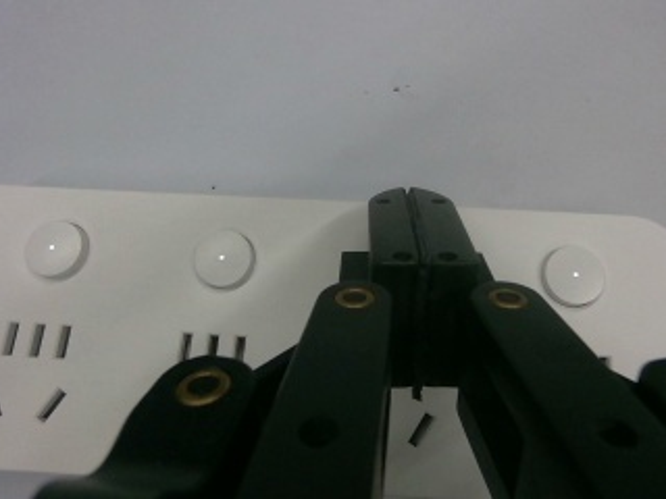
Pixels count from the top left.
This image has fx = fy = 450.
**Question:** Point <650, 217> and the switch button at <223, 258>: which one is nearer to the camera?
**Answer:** the switch button at <223, 258>

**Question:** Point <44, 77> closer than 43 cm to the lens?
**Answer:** yes

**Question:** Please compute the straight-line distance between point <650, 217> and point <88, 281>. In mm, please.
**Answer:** 166 mm

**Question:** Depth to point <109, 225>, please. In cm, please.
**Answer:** 12.1 cm

